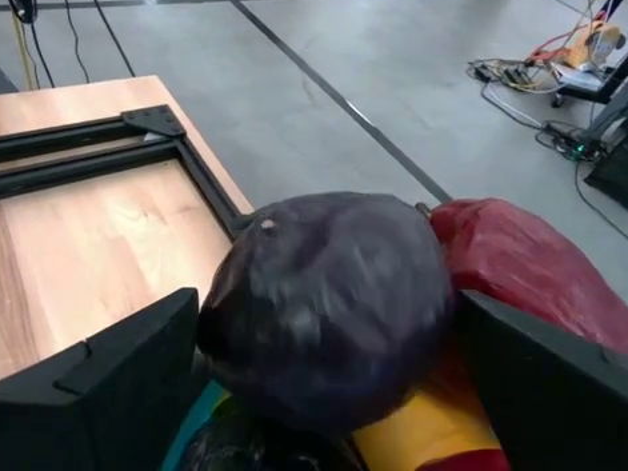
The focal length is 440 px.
> Planning a pinch grasp on the dark purple fruit at [327, 304]: how wide is it in metres? Reply in plain English.
I'd say 0.053 meters.
> distance camera the dark purple fruit at [327, 304]
(in metres) Reply in plain English.
It's 0.088 meters away.
